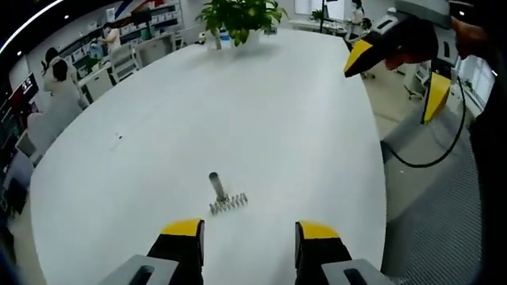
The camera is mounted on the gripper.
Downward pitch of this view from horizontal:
45 degrees
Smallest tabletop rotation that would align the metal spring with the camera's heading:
73 degrees
